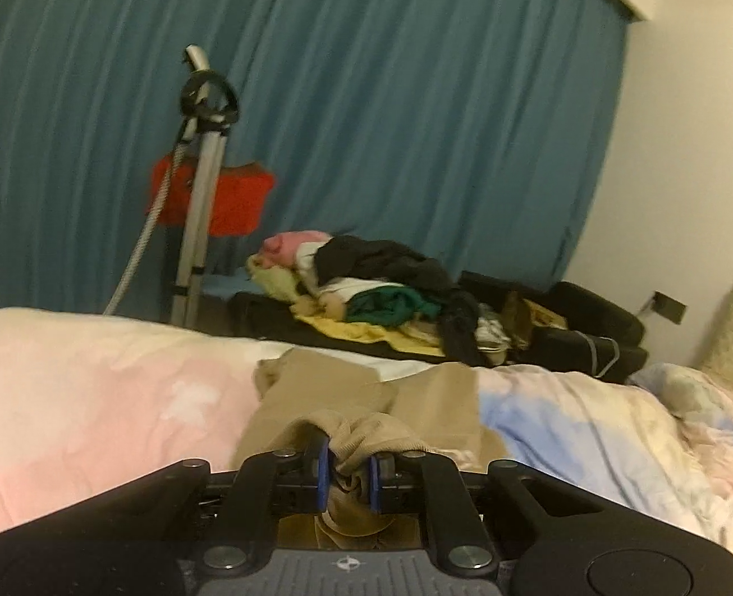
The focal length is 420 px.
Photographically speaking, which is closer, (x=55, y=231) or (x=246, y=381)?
(x=246, y=381)

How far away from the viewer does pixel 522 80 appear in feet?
5.266

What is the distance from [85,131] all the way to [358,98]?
39.46 inches

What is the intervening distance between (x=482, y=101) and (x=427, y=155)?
37.2 cm

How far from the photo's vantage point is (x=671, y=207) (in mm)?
1469

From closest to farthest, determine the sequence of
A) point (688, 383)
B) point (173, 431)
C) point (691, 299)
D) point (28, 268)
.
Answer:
point (173, 431)
point (688, 383)
point (28, 268)
point (691, 299)

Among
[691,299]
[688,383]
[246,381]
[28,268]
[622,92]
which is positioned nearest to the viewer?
[246,381]

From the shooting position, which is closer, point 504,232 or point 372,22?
point 372,22

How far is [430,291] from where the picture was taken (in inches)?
52.12

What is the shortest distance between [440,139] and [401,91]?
0.259m

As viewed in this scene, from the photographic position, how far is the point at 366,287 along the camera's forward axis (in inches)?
48.04

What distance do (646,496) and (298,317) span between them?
38.67 inches

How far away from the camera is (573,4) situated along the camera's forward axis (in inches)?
60.48

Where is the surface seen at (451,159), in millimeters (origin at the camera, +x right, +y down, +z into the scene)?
(351, -576, 1645)

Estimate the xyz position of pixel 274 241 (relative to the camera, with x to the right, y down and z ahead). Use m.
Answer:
(-0.294, -0.183, 1.322)

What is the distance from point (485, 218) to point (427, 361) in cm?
86.4

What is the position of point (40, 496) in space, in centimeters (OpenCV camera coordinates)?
(-23.6, 13.8, 20.8)

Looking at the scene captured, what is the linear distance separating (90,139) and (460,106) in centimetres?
142.4

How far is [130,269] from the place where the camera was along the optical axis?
3.047 feet

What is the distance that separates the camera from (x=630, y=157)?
1706 mm

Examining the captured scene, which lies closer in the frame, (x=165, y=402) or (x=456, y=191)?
(x=165, y=402)

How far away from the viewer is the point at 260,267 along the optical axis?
1.331 metres

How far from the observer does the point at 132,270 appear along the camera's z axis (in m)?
0.931
